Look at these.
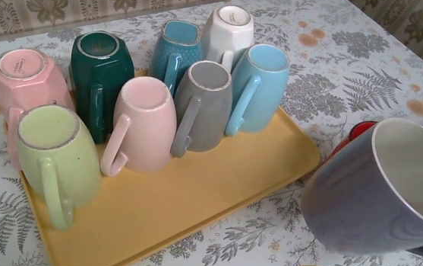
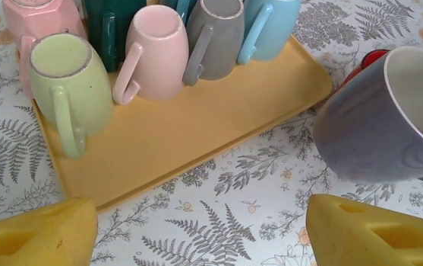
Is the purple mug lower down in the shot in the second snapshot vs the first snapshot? no
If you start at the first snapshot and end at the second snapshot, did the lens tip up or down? down
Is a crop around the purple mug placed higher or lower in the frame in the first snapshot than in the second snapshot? lower
